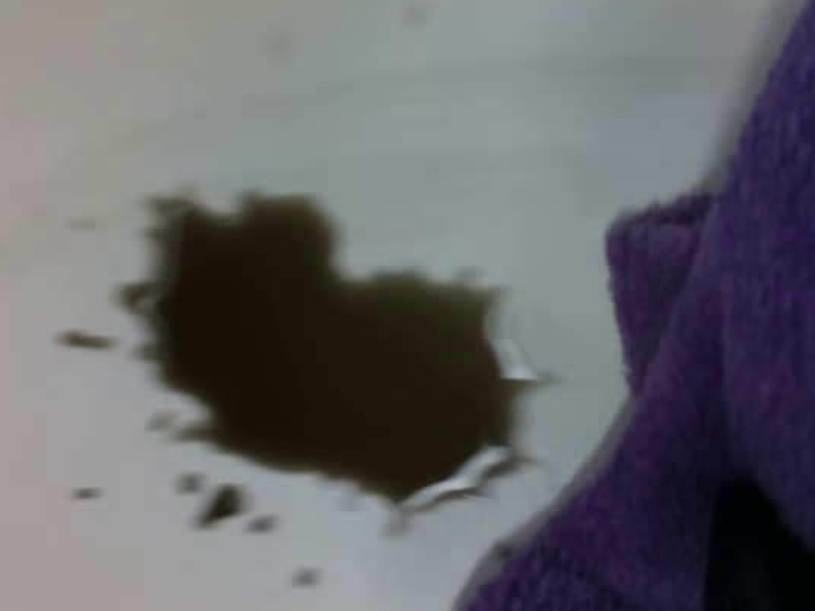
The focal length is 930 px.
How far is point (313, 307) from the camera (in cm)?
14.7
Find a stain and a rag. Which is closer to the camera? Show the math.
Stain: at (333, 359), depth ~ 14.8 cm
Rag: at (808, 307), depth ~ 11.4 cm
Compare the depths: 11.4 < 14.8
Closer: rag
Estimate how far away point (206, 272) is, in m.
0.149
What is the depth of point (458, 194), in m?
0.139
